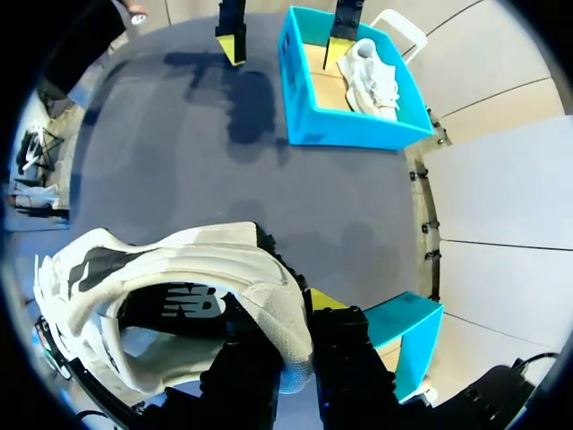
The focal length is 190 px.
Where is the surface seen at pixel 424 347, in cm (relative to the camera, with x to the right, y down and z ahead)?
(36.4, 36.5, 35.9)

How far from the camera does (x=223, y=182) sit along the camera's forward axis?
0.336m

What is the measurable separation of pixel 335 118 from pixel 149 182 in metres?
0.374

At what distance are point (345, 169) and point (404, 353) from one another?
613mm

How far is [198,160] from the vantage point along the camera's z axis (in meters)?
0.321

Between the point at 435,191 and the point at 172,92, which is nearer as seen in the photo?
the point at 172,92

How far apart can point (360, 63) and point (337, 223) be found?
40.1 cm

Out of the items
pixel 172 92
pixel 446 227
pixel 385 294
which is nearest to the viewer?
pixel 172 92

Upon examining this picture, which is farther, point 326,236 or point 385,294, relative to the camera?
point 385,294

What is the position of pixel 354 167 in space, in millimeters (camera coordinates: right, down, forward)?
(130, -123, 410)

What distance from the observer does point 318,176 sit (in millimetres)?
386

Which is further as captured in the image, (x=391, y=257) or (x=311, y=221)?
(x=391, y=257)

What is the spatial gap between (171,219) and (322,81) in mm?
475

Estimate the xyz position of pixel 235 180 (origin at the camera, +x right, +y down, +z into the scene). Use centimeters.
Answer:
(-12.2, -7.6, 34.2)

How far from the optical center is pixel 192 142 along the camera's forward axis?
0.316 meters

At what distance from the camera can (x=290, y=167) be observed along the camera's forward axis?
1.214 ft

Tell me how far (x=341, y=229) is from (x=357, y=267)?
0.099 metres

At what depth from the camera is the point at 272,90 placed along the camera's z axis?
0.358 m

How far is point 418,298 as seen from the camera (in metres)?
0.397

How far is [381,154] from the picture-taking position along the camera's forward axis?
1.419 ft

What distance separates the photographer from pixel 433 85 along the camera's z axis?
1235 mm

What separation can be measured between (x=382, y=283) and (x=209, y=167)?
48.3 cm

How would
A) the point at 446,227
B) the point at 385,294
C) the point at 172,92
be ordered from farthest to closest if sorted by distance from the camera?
the point at 446,227, the point at 385,294, the point at 172,92
